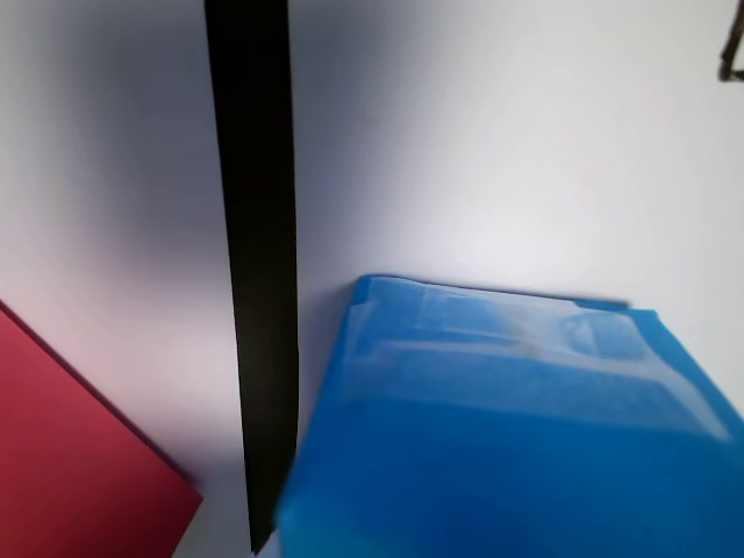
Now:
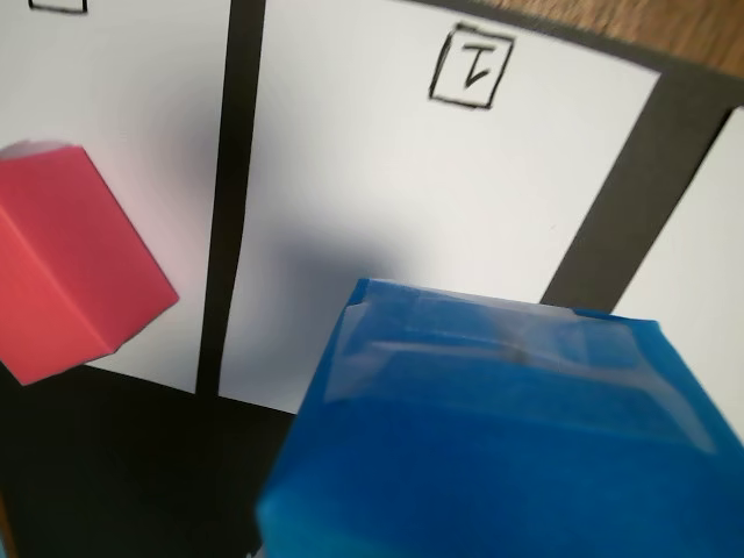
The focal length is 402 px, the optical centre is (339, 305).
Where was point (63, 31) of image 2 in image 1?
out of view
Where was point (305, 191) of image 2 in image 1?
[98, 291]
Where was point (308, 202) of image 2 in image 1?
[113, 306]
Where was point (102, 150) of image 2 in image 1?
out of view
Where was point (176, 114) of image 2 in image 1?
out of view
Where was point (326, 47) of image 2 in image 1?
out of view
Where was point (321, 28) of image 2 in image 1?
out of view
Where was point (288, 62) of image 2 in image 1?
out of view
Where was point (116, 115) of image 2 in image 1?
out of view
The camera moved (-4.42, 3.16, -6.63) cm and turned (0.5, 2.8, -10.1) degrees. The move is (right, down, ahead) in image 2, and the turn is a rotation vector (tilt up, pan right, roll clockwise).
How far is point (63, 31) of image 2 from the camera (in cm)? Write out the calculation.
Same point in image 1: out of view, so can't triangulate
Depth ~ 12.5 cm
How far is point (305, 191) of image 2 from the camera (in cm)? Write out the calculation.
Same point in image 1: (98, 291)
Lens distortion: small
With the camera's turn undone = (98, 291) rotated by (-0.5, -2.8, 10.1) degrees = (77, 249)
Disparity in x = 77 - 305 = -228 px
Pixels from centre = 77 - 339 = -262 px
Depth = (focal length * move right - pixels from centre * move ahead) / disparity = (402 * (-4.42) - (-262) * (-6.63)) / (-228) = (-1776.84 - 1737.06) / (-228) = -3513.9 / (-228) = 15.4 cm
